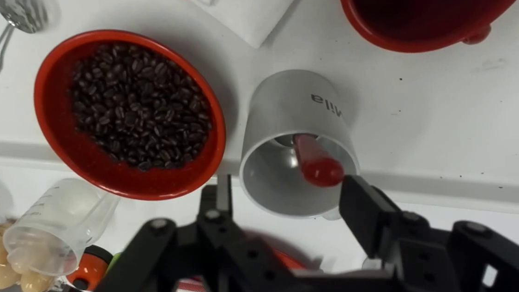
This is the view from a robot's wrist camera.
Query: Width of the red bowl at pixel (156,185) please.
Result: The red bowl at pixel (156,185) measures 0.160 m across.
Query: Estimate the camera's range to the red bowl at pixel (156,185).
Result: By my estimate, the red bowl at pixel (156,185) is 0.333 m from the camera.
